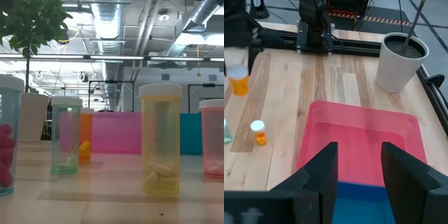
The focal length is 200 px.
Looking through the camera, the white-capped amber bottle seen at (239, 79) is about 45 cm away.
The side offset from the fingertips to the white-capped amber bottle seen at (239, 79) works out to 23 cm left.
